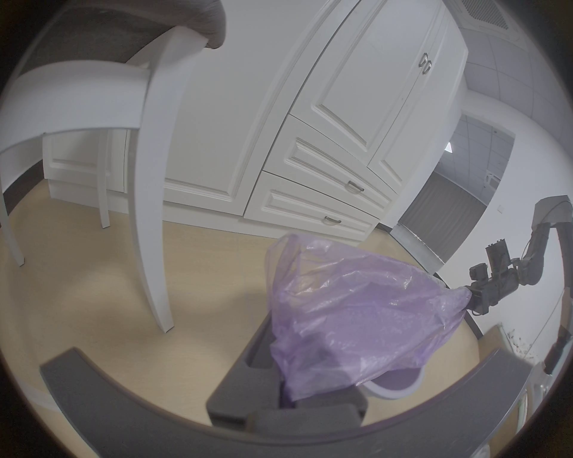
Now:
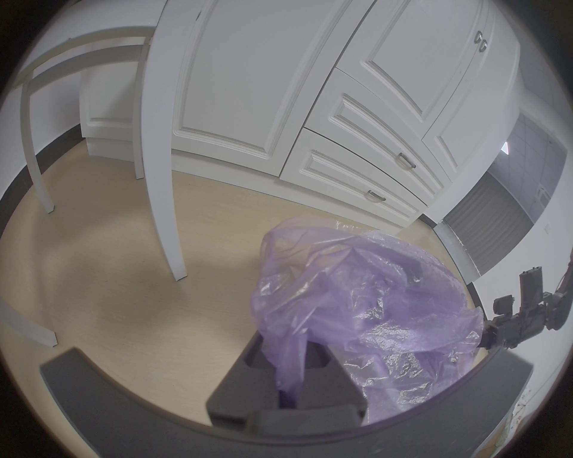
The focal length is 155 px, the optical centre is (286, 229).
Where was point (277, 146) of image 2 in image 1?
[239, 189]
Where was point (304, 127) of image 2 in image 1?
[263, 170]
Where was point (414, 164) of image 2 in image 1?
[363, 187]
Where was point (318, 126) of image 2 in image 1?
[275, 168]
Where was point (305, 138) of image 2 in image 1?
[264, 180]
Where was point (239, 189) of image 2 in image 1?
[206, 231]
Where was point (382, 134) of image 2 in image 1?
[332, 167]
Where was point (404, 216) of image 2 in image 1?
[360, 231]
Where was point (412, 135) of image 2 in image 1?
[358, 164]
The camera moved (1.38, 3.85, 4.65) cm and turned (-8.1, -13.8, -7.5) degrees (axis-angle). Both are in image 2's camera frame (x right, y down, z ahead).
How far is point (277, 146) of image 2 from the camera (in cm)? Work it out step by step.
In image 1: (239, 189)
Lens distortion: too large to triangulate
Depth ≈ 42.1 cm
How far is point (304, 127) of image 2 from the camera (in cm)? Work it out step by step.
In image 1: (263, 170)
Lens distortion: too large to triangulate
Depth ≈ 38.4 cm
